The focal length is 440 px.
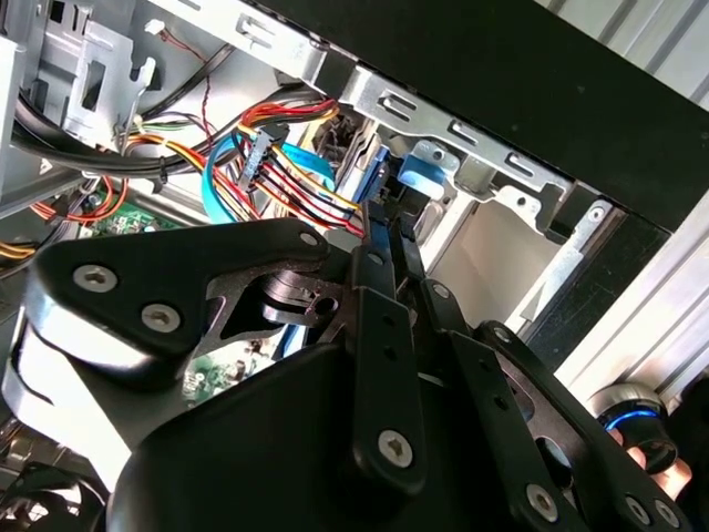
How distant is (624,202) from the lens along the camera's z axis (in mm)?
148

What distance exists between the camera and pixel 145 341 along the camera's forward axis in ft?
0.21

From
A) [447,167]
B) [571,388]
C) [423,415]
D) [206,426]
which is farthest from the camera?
[571,388]

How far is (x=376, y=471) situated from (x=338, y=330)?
42mm

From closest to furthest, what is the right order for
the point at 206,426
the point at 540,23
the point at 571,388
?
1. the point at 206,426
2. the point at 540,23
3. the point at 571,388

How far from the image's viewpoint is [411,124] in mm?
143

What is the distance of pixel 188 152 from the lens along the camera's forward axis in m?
0.25

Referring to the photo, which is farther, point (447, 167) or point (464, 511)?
point (447, 167)

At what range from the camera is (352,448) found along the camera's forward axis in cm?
6.1

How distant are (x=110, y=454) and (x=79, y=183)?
276 mm

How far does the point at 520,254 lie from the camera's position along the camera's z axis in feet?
0.72

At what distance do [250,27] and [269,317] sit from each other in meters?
0.09

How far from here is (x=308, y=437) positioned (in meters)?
0.07

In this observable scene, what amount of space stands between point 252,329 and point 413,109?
86mm

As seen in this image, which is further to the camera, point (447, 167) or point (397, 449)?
point (447, 167)

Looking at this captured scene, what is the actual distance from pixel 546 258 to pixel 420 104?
0.274ft

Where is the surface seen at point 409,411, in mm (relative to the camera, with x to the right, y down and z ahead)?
(9, 24, 71)

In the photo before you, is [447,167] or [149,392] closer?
[149,392]

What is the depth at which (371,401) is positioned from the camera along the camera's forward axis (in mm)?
70

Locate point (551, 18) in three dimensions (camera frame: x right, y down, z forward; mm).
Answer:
(57, -71, 125)

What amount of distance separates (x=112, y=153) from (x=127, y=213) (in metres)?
0.08

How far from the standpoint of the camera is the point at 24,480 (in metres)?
0.34

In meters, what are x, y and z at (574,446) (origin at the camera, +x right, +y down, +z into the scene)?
(0.047, 0.039, 0.093)
